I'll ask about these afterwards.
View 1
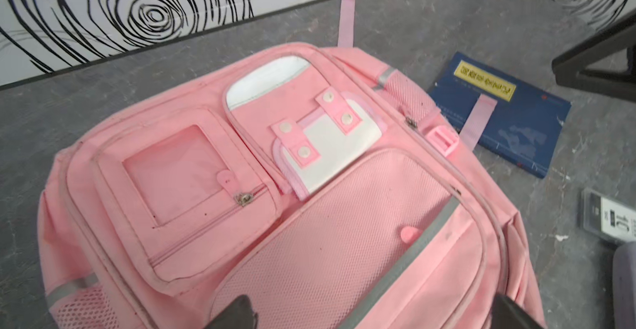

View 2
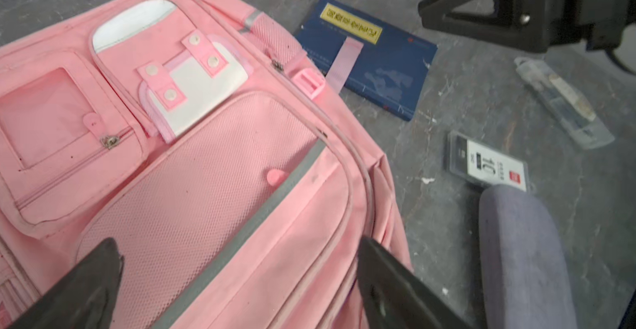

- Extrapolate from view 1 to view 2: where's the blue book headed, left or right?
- Left
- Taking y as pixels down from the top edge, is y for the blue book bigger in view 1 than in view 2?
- Yes
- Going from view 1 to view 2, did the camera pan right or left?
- Right
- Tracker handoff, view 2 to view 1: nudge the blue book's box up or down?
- Down
